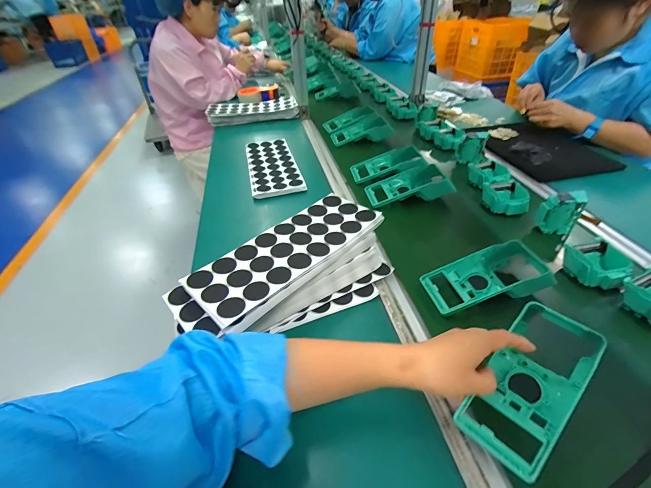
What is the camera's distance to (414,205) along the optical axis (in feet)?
2.369

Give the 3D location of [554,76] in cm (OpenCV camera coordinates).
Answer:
(71.8, -52.7, 101.2)

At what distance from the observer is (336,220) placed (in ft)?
1.791

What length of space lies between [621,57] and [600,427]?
0.953 metres

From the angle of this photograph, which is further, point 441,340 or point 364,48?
point 364,48

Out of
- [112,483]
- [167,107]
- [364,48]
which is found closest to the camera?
[112,483]

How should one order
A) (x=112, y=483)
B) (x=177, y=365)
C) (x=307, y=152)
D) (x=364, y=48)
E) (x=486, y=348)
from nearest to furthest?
1. (x=112, y=483)
2. (x=177, y=365)
3. (x=486, y=348)
4. (x=307, y=152)
5. (x=364, y=48)

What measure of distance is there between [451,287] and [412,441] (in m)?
0.230

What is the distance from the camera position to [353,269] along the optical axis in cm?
51.4

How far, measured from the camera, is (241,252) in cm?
48.4

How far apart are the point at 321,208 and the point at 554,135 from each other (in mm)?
798

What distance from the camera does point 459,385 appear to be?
12.48 inches

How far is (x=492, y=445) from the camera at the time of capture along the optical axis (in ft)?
1.039

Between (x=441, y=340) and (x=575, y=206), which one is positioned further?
(x=575, y=206)

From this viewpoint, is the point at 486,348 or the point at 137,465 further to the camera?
the point at 486,348

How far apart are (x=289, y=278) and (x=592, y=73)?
105.3cm

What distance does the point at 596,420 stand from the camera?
0.353 meters

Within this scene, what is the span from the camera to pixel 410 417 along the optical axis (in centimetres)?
38.9

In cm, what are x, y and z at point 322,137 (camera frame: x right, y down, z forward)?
(-0.9, -35.2, 106.3)

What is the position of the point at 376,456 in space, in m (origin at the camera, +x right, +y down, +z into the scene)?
(0.061, 0.253, 0.384)

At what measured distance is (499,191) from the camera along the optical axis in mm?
702

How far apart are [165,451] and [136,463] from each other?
2.0 centimetres

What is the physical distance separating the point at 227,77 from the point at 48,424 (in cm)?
143.2
